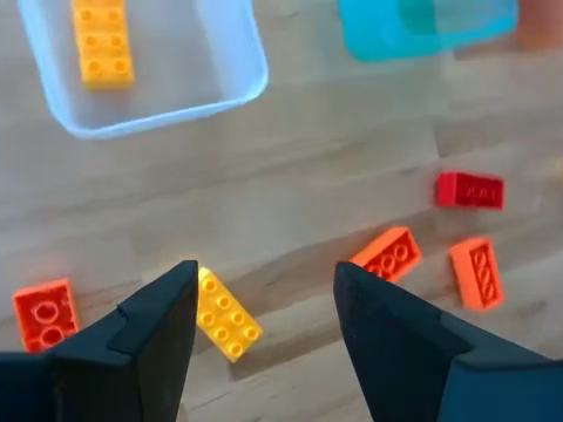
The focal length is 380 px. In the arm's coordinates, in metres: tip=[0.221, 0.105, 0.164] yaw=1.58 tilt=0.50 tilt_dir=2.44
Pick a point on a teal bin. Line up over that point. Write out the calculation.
Teal bin: at (393, 28)
Where the gripper would land: (169, 246)
Gap right in the image ≈ 0.153 m
Gap up in the image ≈ 0.161 m
Image right, in the arm's axes = (cos(yaw), sin(yaw)) = (cos(1.58), sin(1.58)) = (-0.009, 1.000)
Image up, in the arm's axes = (-sin(yaw), cos(yaw)) = (-1.000, -0.009)
Move = gap right × image right + gap up × image up = 0.153 × (-0.009, 1.000) + 0.161 × (-1.000, -0.009) = (-0.162, 0.152) m
Goal = tip + move = (0.221, 0.105) + (-0.162, 0.152) = (0.059, 0.257) m
Length of the move = √((-0.162)² + 0.152²) = 0.222 m
Lined up to begin with (within 0.02 m)? 0.222 ≥ 0.02, so no
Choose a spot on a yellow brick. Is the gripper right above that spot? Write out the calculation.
Yellow brick: at (226, 322)
Where the gripper would land: (169, 246)
Gap right in the image ≈ 0.038 m
Gap up in the image ≈ -0.055 m
Image right, in the arm's axes = (cos(yaw), sin(yaw)) = (cos(1.58), sin(1.58)) = (-0.009, 1.000)
Image up, in the arm's axes = (-sin(yaw), cos(yaw)) = (-1.000, -0.009)
Move = gap right × image right + gap up × image up = 0.038 × (-0.009, 1.000) + (-0.055) × (-1.000, -0.009) = (0.055, 0.038) m
Goal = tip + move = (0.221, 0.105) + (0.055, 0.038) = (0.276, 0.143) m
Length of the move = √(0.055² + 0.038²) = 0.067 m
Lined up (within 0.02 m)? 0.067 ≥ 0.02, so no
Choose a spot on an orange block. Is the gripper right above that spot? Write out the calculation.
Orange block: at (388, 258)
Where the gripper would land: (169, 246)
Gap right in the image ≈ 0.185 m
Gap up in the image ≈ -0.013 m
Image right, in the arm's axes = (cos(yaw), sin(yaw)) = (cos(1.58), sin(1.58)) = (-0.009, 1.000)
Image up, in the arm's axes = (-sin(yaw), cos(yaw)) = (-1.000, -0.009)
Move = gap right × image right + gap up × image up = 0.185 × (-0.009, 1.000) + (-0.013) × (-1.000, -0.009) = (0.011, 0.185) m
Goal = tip + move = (0.221, 0.105) + (0.011, 0.185) = (0.232, 0.290) m
Length of the move = √(0.011² + 0.185²) = 0.185 m
Lined up (within 0.02 m)? 0.185 ≥ 0.02, so no
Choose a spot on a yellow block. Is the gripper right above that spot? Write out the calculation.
Yellow block: at (107, 66)
Where the gripper would land: (169, 246)
Gap right in the image ≈ -0.045 m
Gap up in the image ≈ 0.118 m
Image right, in the arm's axes = (cos(yaw), sin(yaw)) = (cos(1.58), sin(1.58)) = (-0.009, 1.000)
Image up, in the arm's axes = (-sin(yaw), cos(yaw)) = (-1.000, -0.009)
Move = gap right × image right + gap up × image up = -0.045 × (-0.009, 1.000) + 0.118 × (-1.000, -0.009) = (-0.118, -0.046) m
Goal = tip + move = (0.221, 0.105) + (-0.118, -0.046) = (0.103, 0.059) m
Length of the move = √((-0.118)² + (-0.046)²) = 0.127 m
Lined up (within 0.02 m)? 0.127 ≥ 0.02, so no
